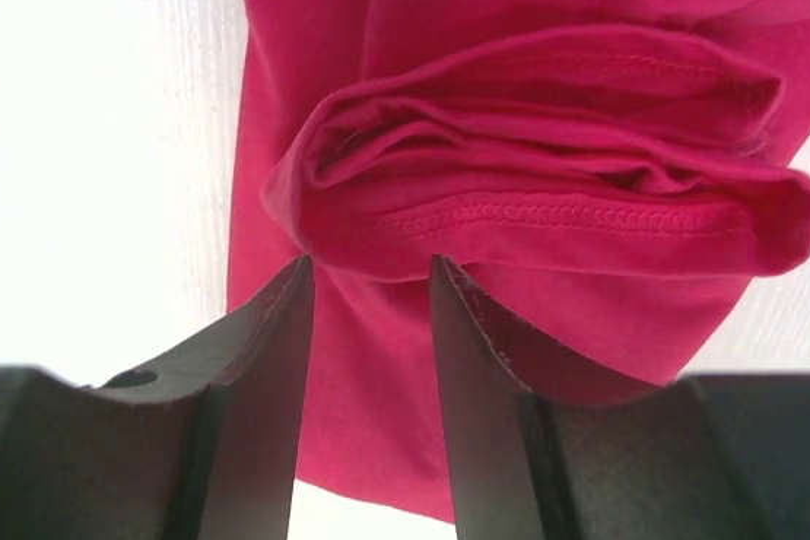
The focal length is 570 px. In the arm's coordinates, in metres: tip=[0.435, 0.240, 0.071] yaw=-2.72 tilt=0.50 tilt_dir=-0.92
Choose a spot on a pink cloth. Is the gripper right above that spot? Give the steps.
Pink cloth: at (546, 66)
Going straight down, the gripper lands at: (377, 244)
Error right in the image ~ 0.045 m
Error up in the image ~ 0.048 m
Image right, in the arm's axes = (cos(yaw), sin(yaw)) = (cos(-2.72), sin(-2.72)) = (-0.912, -0.409)
Image up, in the arm's axes = (-sin(yaw), cos(yaw)) = (0.409, -0.912)
Move = error right * image right + error up * image up = 0.045 * (-0.912, -0.409) + 0.048 * (0.409, -0.912) = (-0.021, -0.062) m
Target = tip + move = (0.435, 0.240) + (-0.021, -0.062) = (0.414, 0.178) m
Distance to move = sqrt((-0.021)**2 + (-0.062)**2) = 0.065 m
Lined up (within 0.02 m)? 0.065 >= 0.02, so no
